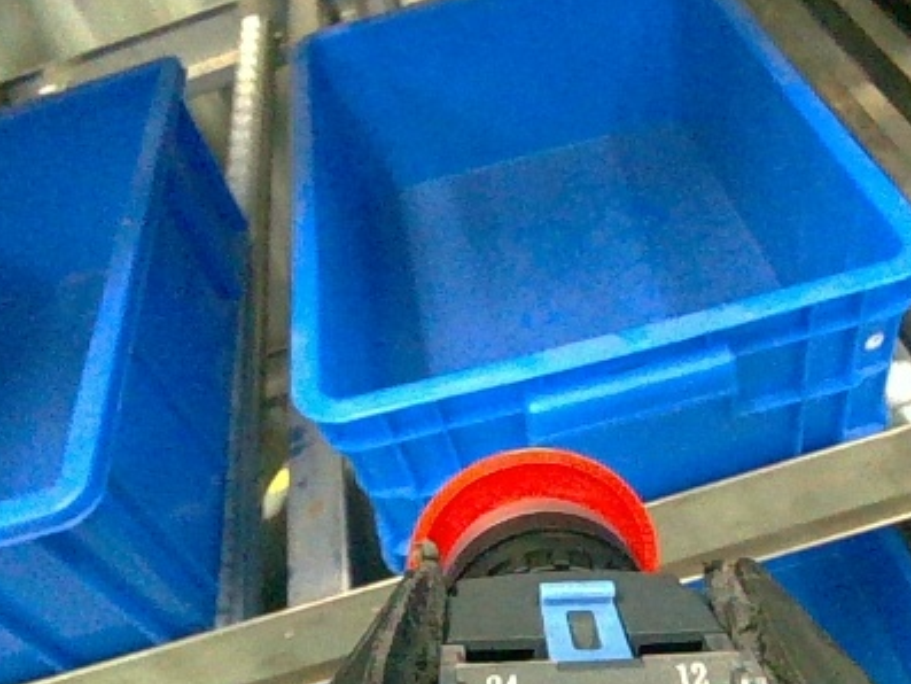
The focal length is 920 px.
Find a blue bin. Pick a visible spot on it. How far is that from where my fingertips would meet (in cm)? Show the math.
Where the fingertips would meet: pixel (587, 591), depth ≈ 10.0 cm
Blue bin: pixel (595, 232), depth ≈ 75.6 cm
Forward = object depth - fingertip depth = 75.6 - 10.0 = 65.6 cm
Right of the fingertips ≈ 5.8 cm
Down from the fingertips ≈ -14.9 cm
Distance = √(forward² + right² + down²) = √(65.6² + 5.8² + (-14.9)²) = 67.5 cm
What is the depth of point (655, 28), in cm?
79.1
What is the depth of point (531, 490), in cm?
11.2
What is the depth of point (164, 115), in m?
0.698
